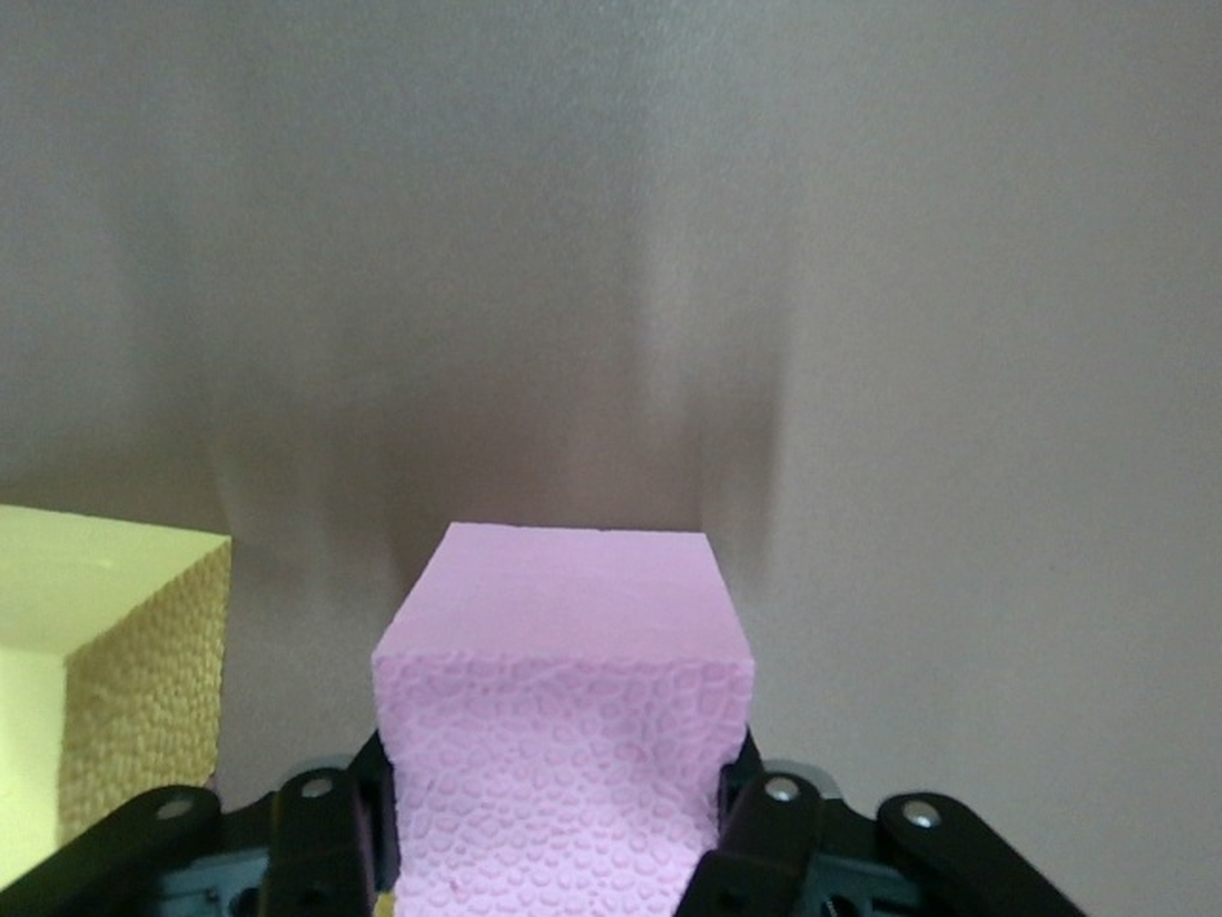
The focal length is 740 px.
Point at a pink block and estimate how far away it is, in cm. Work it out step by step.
Position in the image: (562, 669)
Endpoints: (379, 720), (745, 720)
Size in the image = 745 - 379 = 366 px
Actual size ≈ 6.0 cm
Depth = focal length · actual size / size in the image = 740 · 6.0 / 366 = 12.1 cm
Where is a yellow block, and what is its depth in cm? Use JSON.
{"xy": [111, 606], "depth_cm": 12.7}
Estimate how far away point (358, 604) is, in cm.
17.3
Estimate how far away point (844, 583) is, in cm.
18.3
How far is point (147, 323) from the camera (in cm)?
15.7
